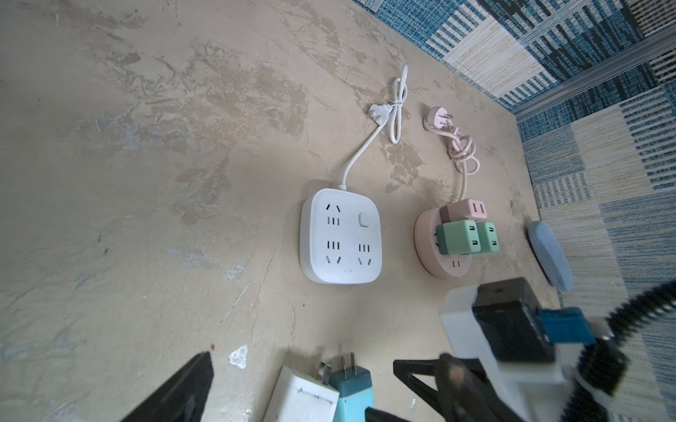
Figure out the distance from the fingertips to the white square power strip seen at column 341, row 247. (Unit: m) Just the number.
0.166

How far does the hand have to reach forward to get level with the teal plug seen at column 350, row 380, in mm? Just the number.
73

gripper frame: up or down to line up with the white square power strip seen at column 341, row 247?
down

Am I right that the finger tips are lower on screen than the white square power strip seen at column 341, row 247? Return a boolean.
true

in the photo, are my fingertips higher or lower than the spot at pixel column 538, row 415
higher

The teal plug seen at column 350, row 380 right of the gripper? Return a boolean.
true

